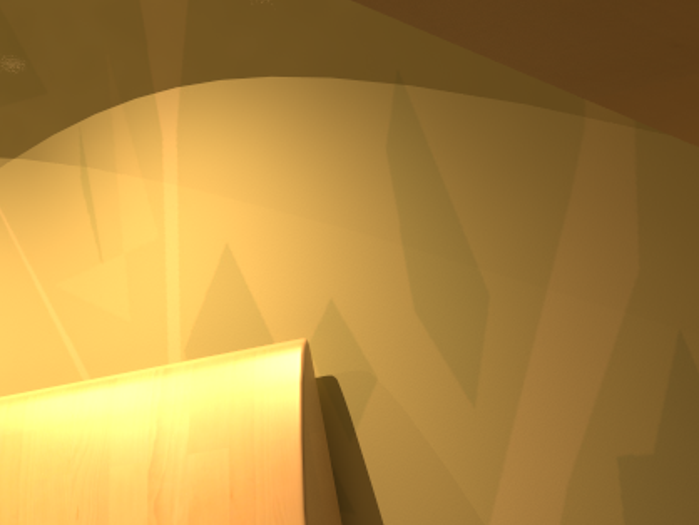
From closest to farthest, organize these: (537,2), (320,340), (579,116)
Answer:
1. (537,2)
2. (579,116)
3. (320,340)

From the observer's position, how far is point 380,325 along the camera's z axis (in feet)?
7.98

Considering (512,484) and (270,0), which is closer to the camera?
(512,484)

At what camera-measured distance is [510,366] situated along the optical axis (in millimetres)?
2347

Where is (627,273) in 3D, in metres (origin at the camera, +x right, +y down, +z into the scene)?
(0.43, 0.02, 2.27)

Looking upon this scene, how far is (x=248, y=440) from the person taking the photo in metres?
2.38

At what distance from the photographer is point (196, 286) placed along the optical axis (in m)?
2.56

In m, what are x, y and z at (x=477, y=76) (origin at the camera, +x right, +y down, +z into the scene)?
(0.20, -0.30, 2.37)

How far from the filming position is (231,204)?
254 centimetres

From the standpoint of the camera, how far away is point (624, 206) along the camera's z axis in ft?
7.47

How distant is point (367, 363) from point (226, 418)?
0.81 feet

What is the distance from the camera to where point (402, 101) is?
2.42 meters

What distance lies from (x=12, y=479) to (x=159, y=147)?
63cm

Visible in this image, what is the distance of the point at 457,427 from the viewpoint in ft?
7.81

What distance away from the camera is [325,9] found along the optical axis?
2.47 m

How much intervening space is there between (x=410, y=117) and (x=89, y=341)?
0.72m

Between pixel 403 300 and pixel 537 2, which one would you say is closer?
pixel 537 2

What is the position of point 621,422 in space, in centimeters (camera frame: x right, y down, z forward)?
(42, 25, 228)

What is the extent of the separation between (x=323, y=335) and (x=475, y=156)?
394 mm

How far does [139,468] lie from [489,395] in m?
0.59

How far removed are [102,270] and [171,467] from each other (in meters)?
0.41

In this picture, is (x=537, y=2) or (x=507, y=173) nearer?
(x=537, y=2)

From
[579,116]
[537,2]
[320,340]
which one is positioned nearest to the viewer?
[537,2]
